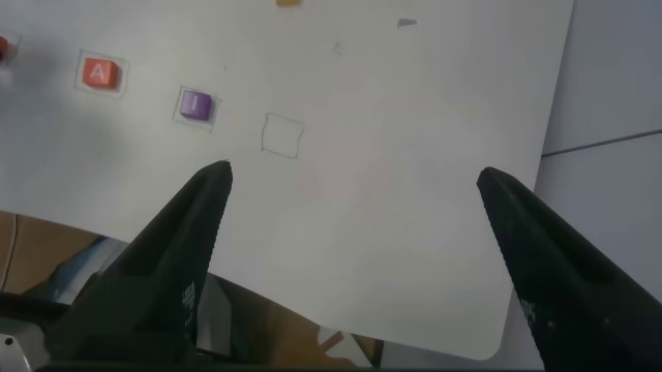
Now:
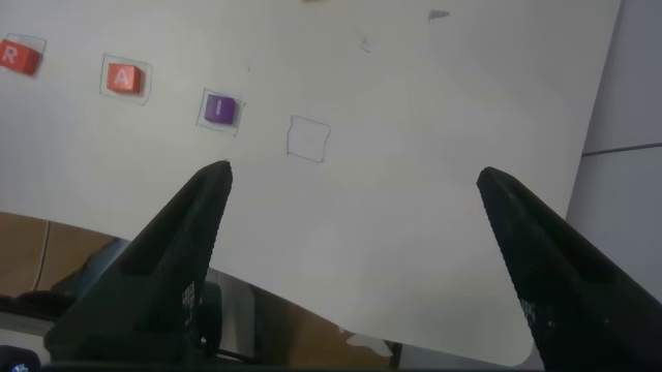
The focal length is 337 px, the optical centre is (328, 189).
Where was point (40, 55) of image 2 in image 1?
[15, 47]
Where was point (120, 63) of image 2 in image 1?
[97, 58]
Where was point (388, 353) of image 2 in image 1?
[366, 364]
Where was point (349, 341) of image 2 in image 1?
[327, 353]
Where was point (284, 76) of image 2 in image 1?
[260, 76]
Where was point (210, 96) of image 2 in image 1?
[186, 92]
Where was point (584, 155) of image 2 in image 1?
[543, 156]
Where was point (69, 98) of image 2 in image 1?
[43, 91]
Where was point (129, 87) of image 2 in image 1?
[105, 81]
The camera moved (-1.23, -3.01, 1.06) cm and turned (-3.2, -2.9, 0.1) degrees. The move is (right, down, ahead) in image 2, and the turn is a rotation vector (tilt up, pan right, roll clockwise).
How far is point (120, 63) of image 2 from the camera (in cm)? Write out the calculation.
Match in image 1: (97, 58)
Lens distortion: small
With the camera's turn undone = (97, 58) rotated by (3.2, 2.9, -0.1) degrees = (116, 41)
Disparity in y = 41 - 63 = -22 px
Pixels from centre = 41 - 189 = -148 px
Depth = (focal length · move down - pixels from centre · move ahead) / disparity = (337 · (-3.01) - (-148) · 1.06) / (-22) = (-1014.37 - (-156.88)) / (-22) = -857.49 / (-22) = 39.0 cm
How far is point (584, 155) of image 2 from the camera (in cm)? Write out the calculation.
Match in image 1: (543, 156)
Lens distortion: small
With the camera's turn undone = (543, 156) rotated by (3.2, 2.9, -0.1) degrees = (569, 135)
Disparity in y = 135 - 155 = -20 px
Pixels from centre = 135 - 189 = -54 px
Depth = (focal length · move down - pixels from centre · move ahead) / disparity = (337 · (-3.01) - (-54) · 1.06) / (-20) = (-1014.37 - (-57.24)) / (-20) = -957.13 / (-20) = 47.9 cm
